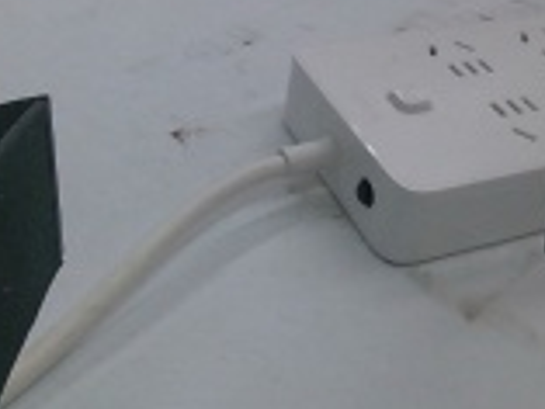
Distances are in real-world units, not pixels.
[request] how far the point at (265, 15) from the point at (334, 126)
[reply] 12.6 cm
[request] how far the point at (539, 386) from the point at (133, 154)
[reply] 14.8 cm
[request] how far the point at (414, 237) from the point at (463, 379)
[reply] 4.3 cm
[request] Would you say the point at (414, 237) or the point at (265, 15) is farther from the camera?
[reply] the point at (265, 15)
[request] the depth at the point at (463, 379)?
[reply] 20.5 cm
